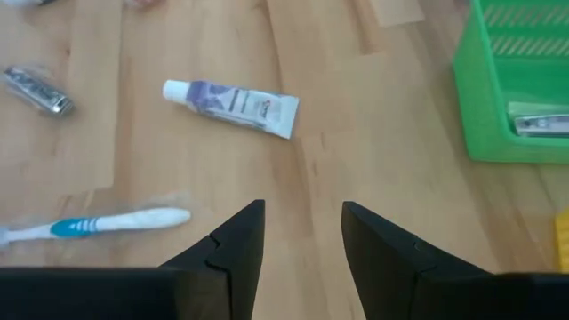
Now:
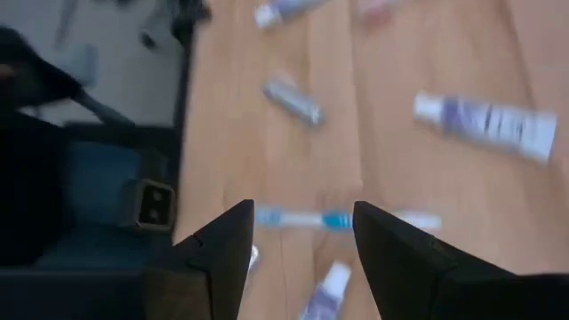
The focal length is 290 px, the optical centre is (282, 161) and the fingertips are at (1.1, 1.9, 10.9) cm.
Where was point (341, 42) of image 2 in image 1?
[110, 26]
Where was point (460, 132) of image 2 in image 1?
[212, 114]
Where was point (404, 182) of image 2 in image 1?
[158, 175]
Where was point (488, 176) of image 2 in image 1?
[239, 158]
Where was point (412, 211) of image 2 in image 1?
[162, 206]
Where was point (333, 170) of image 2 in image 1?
[81, 169]
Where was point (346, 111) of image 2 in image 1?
[104, 102]
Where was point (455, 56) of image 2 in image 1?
[219, 45]
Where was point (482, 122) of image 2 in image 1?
[228, 103]
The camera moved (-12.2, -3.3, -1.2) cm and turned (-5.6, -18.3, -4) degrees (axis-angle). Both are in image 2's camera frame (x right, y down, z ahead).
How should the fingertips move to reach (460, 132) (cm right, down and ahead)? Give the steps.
Match in image 1: (212, 114)
Lens distortion: small
Without the rotation = (212, 114) rotated by (5.6, 18.3, 4) degrees = (310, 84)
Parallax in x = 310 − 460 = -150 px
Pixels from centre = 310 − 282 = 28 px
Depth = (focal length × move right − pixels from centre × move ahead) ÷ parallax = (290 × (-12.2) − 28 × (-1.2)) ÷ (-150) = (-3538 − (-33.6)) ÷ (-150) = -3504.4 ÷ (-150) = 23.4 cm
Right of the camera ≈ 14.6 cm
Down from the camera ≈ -2.4 cm
From the fingertips = (right, down, depth) − fingertips = (14.6, -2.4, 23.4) − (1.1, 1.9, 10.9) = (13.5, -4.3, 12.5) cm
Is that point where the fingertips would close? no
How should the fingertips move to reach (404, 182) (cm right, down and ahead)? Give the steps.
Match in image 1: (158, 175)
Lens distortion: small
Without the rotation = (158, 175) rotated by (5.6, 18.3, 4) degrees = (258, 142)
Parallax in x = 258 − 404 = -146 px
Pixels from centre = 258 − 282 = -24 px
Depth = (focal length × move right − pixels from centre × move ahead) ÷ parallax = (290 × (-12.2) − (-24) × (-1.2)) ÷ (-146) = (-3538 − 28.8) ÷ (-146) = -3566.8 ÷ (-146) = 24.4 cm
Right of the camera ≈ 10.5 cm
Down from the camera ≈ 1.8 cm
From the fingertips = (right, down, depth) − fingertips = (10.5, 1.8, 24.4) − (1.1, 1.9, 10.9) = (9.4, -0.1, 13.5) cm
Is that point where the fingertips would close? no
